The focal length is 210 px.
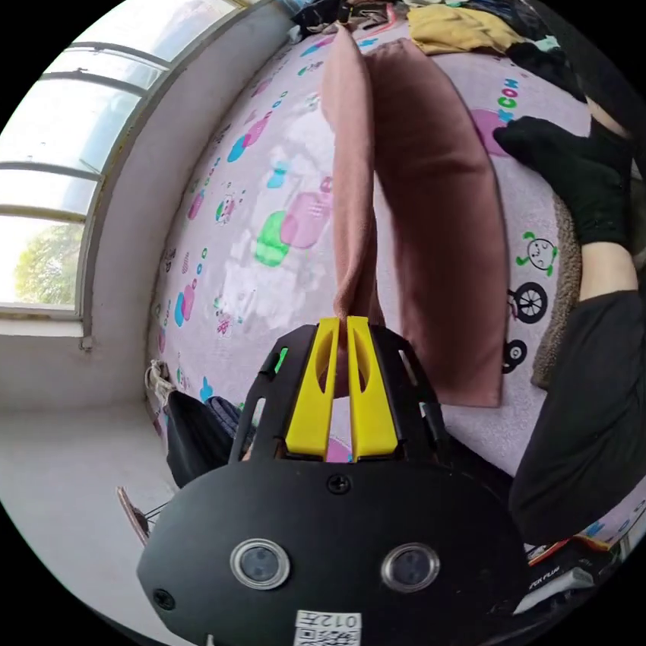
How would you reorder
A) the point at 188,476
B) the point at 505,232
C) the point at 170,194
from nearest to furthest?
the point at 505,232
the point at 188,476
the point at 170,194

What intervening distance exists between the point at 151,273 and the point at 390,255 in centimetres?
132.1

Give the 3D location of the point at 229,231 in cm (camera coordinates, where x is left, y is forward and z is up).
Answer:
(28.5, 58.3, 27.6)

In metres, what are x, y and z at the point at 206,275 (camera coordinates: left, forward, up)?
(0.392, 0.649, 0.157)

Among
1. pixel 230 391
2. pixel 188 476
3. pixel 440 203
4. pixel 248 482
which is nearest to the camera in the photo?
pixel 248 482

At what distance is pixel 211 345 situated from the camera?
2.000ft

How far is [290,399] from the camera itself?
0.078 meters

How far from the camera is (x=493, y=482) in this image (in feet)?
0.606

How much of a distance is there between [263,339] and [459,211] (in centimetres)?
44.7

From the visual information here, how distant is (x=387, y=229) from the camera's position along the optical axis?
0.315 meters

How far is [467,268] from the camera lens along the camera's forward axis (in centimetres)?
24.6

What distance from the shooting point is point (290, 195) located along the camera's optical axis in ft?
1.455

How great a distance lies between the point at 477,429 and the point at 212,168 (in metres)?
1.215

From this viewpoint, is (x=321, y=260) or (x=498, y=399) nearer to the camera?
(x=498, y=399)

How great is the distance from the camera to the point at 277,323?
0.446 metres

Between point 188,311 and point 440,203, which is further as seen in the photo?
point 188,311

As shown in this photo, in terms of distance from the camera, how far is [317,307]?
0.388 m

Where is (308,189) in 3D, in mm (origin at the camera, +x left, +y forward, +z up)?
(35, 414, 290)

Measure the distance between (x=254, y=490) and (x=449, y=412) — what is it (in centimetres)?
29.8

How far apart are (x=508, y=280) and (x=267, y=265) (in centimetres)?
45.8

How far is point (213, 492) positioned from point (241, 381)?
1.702 ft

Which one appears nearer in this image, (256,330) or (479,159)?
(479,159)

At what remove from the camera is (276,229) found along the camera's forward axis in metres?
0.462
